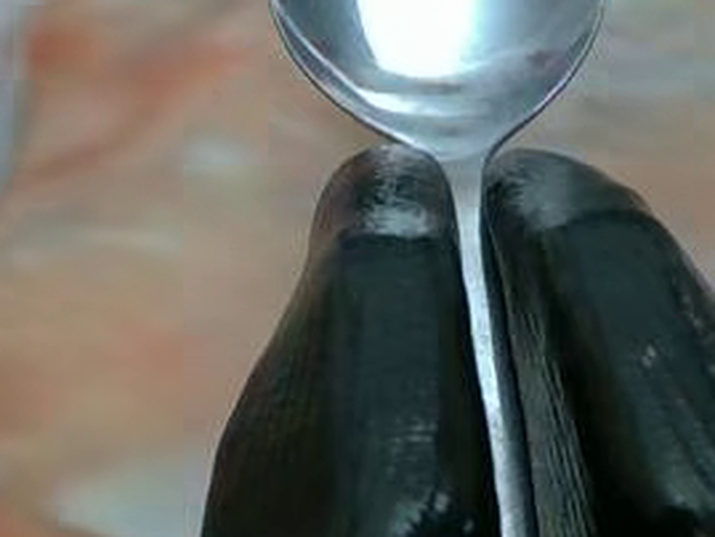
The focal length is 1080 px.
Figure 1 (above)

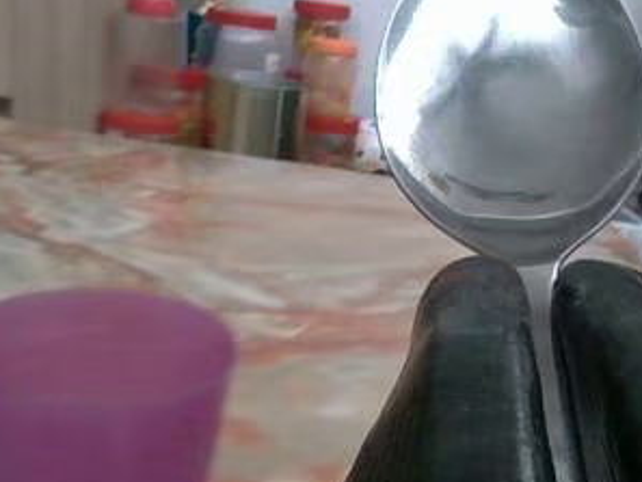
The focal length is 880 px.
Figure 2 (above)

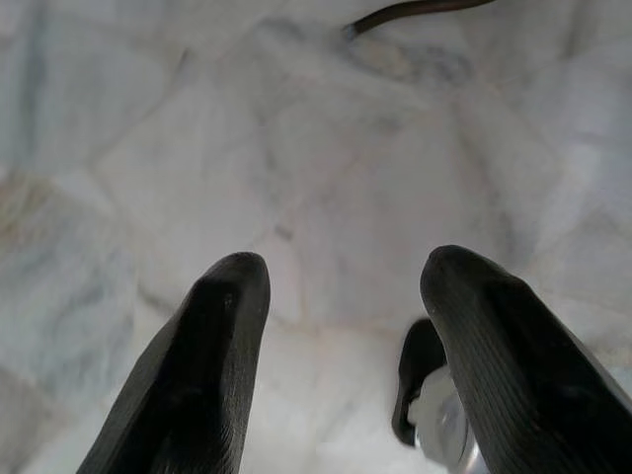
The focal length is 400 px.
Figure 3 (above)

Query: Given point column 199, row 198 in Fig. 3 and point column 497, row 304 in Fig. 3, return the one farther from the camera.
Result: Point column 199, row 198 in Fig. 3
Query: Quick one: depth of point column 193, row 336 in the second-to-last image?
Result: Approximately 0.252 m
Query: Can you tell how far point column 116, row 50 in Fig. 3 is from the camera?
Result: Approximately 0.815 m
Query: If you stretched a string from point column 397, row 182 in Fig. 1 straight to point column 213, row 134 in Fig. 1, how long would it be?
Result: Approximately 0.108 m
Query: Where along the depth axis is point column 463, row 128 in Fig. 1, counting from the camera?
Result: Approximately 0.120 m
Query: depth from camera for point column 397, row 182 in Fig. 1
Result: Approximately 0.092 m
